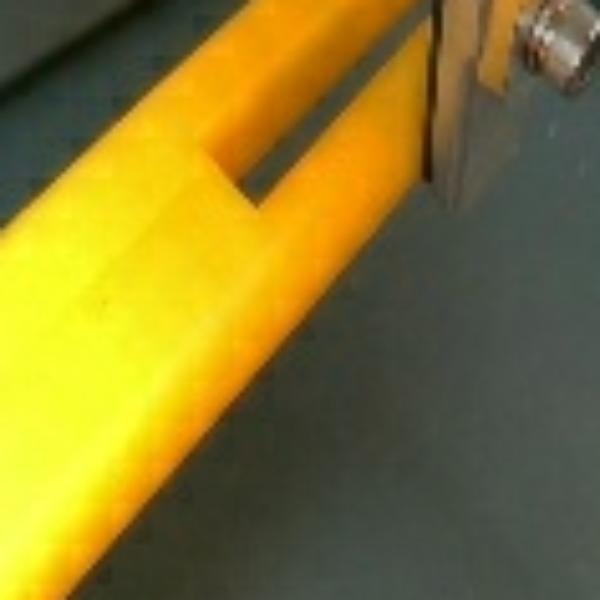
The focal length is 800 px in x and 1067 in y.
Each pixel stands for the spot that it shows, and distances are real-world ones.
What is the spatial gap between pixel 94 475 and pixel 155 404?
12 millimetres

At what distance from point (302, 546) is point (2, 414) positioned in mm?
89

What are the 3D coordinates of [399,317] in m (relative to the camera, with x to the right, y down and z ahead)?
(0.027, 0.003, 0.216)

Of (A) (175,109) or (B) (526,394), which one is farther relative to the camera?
(B) (526,394)

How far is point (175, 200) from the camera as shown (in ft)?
0.444

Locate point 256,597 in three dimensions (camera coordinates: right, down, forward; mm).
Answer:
(-10, 51, 186)

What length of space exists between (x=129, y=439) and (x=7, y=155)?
5.45 inches

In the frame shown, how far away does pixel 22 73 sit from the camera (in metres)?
0.238

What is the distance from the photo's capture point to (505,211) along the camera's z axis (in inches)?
9.11

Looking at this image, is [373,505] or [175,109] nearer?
[175,109]

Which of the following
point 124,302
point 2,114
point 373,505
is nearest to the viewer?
point 124,302

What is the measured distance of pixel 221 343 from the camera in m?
0.127

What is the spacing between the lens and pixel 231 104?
0.144 meters

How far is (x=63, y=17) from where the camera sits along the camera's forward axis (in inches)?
9.48

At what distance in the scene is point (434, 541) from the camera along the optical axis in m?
0.192

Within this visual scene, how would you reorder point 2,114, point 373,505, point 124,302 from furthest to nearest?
point 2,114 → point 373,505 → point 124,302

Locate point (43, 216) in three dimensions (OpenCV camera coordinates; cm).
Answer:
(-4.3, -1.1, 13.4)

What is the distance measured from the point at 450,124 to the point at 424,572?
9.1 cm

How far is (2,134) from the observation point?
9.37 inches

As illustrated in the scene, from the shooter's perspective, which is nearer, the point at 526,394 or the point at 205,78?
the point at 205,78

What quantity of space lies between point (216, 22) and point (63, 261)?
143 mm

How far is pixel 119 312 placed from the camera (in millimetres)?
127
